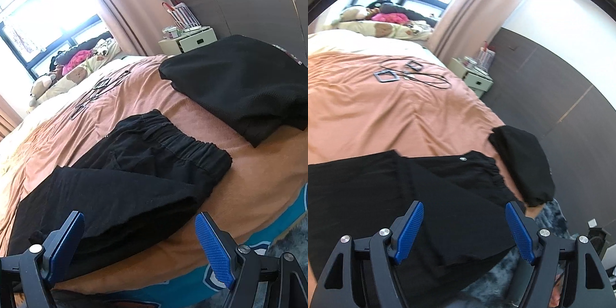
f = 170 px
The additional distance from the camera to the spot at pixel (13, 147), beyond the elastic waistband near (195, 146), is seven hundred twenty-three millimetres.
The range from the camera to the spot at pixel (177, 189) is one hundred ninety-one millimetres.
In the comparison between the spot at pixel (89, 34) and the spot at pixel (39, 98), the closer to the camera is the spot at pixel (39, 98).
Comparing the spot at pixel (258, 174) and the spot at pixel (62, 153), the more distant object is the spot at pixel (62, 153).
The spot at pixel (160, 50) sits one thousand four hundred sixty-one millimetres from the camera.
The vector from the spot at pixel (160, 50) to the elastic waistband near (195, 146) has a length of one thousand five hundred thirty-two millimetres.
The distance separating the spot at pixel (89, 34) and the spot at pixel (177, 189) is roughly two thousand four hundred eighty-eight millimetres.
The real-world distance between the spot at pixel (258, 174) and the spot at pixel (13, 147) is approximately one thousand three hundred twenty-nine millimetres.
